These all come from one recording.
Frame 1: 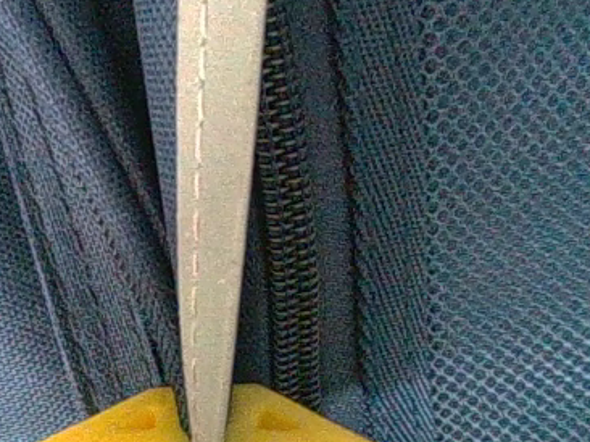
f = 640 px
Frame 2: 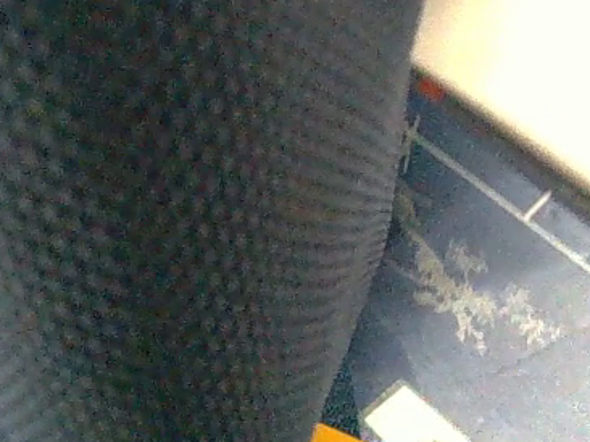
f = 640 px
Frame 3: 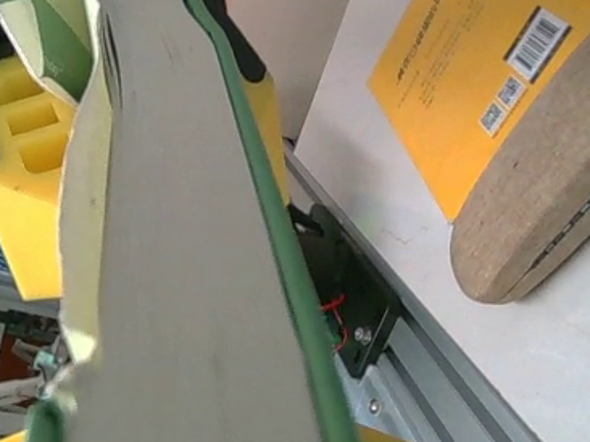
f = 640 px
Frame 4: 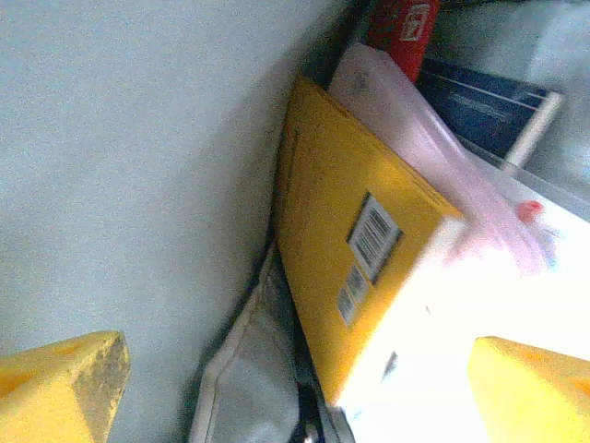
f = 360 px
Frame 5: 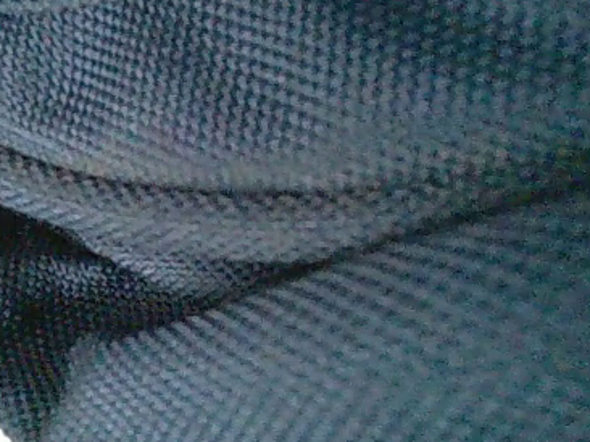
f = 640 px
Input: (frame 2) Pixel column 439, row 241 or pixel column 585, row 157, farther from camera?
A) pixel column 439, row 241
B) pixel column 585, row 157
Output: A
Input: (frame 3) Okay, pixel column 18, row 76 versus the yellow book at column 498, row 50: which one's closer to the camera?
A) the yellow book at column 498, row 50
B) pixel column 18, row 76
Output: B
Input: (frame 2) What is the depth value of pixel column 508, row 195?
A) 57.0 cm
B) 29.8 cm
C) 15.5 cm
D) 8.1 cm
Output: C
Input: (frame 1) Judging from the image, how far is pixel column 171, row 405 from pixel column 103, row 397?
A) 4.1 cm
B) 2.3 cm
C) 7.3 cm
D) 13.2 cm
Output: B
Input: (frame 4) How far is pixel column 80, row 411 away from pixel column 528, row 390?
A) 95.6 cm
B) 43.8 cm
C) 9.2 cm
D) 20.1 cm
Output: C
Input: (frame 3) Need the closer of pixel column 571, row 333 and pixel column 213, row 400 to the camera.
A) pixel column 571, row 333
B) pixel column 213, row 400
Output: B
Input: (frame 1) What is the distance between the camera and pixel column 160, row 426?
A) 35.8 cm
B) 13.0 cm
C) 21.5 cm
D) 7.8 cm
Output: D
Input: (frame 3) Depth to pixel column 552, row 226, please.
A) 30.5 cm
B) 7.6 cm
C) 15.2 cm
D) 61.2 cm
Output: A
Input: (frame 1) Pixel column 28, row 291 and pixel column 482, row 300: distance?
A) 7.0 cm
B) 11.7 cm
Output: A
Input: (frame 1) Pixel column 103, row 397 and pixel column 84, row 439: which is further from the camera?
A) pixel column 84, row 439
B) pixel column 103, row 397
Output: B
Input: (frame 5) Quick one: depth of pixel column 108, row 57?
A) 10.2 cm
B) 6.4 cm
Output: B
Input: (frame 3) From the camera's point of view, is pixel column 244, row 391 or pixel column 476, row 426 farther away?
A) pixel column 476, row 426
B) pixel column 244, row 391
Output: A
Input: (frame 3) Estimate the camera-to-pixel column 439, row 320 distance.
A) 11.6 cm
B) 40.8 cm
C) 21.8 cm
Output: B
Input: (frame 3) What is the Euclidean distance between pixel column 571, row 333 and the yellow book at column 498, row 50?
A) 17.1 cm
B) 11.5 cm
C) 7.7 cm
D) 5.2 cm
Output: A
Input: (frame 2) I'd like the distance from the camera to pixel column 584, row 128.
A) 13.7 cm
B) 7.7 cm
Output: A
